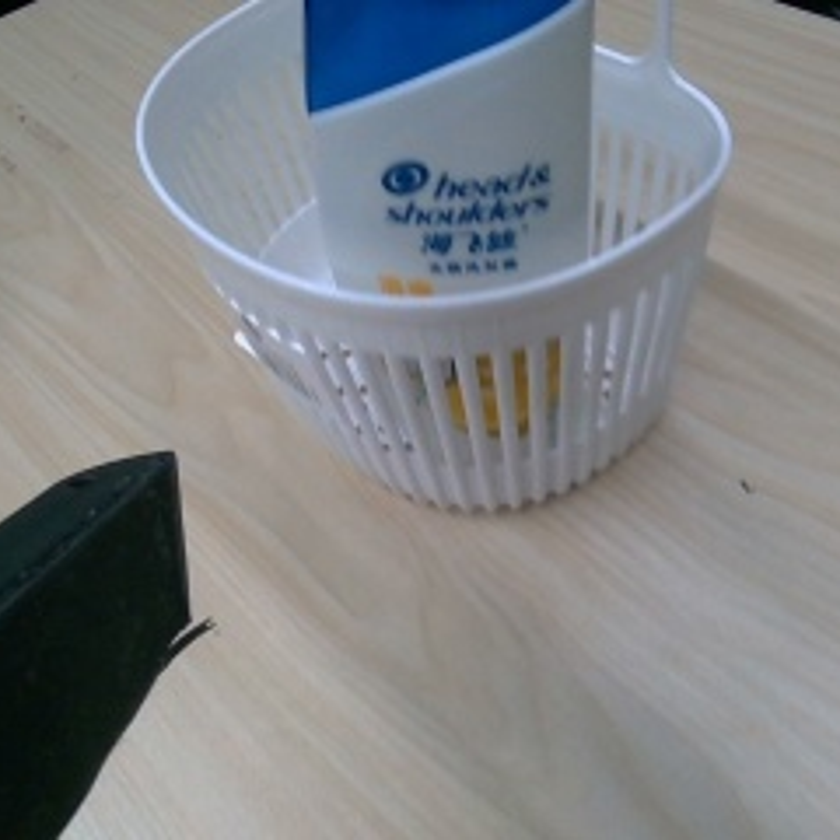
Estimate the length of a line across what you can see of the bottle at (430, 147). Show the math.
True size ~ 6.0 cm
Endpoints: (316, 147), (589, 147)
Size in the image = 589 - 316 = 273 px
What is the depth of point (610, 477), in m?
0.242
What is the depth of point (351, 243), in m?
0.179
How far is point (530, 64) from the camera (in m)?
0.148
